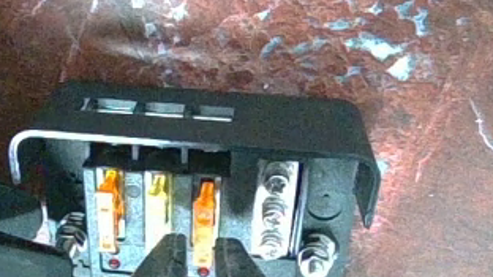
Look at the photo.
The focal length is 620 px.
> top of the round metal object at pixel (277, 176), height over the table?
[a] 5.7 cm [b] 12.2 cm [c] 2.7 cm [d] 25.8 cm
[c]
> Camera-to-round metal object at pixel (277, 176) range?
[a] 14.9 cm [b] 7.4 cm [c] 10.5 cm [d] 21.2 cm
[a]
